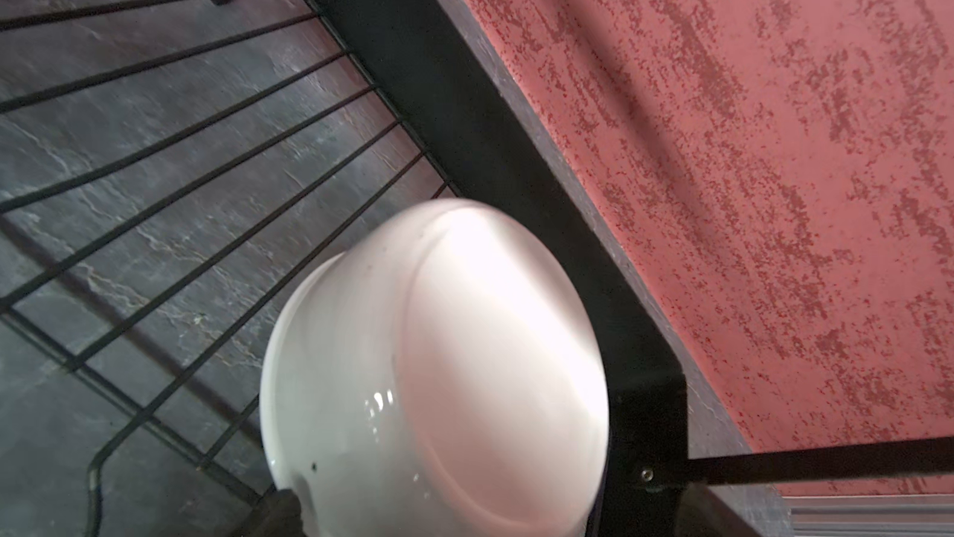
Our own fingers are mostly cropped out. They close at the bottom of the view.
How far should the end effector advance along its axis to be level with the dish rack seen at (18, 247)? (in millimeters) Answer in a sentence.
The approach-axis offset between the TCP and the dish rack seen at (18, 247) is 36 millimeters.
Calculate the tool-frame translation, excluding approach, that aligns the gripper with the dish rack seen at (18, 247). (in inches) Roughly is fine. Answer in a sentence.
The sideways and vertical offset from the gripper's axis to the dish rack seen at (18, 247) is 5 inches left and 2 inches up.
